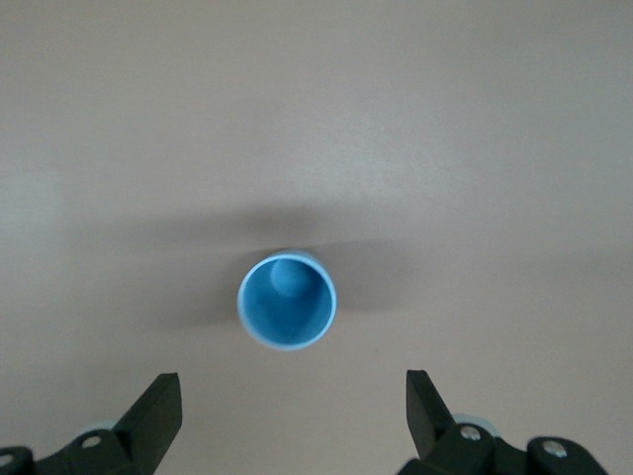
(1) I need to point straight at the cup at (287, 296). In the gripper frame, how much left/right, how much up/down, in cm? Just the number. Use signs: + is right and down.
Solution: -2.1, 3.2
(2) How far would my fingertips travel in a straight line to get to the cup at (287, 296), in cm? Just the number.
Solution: 25.6
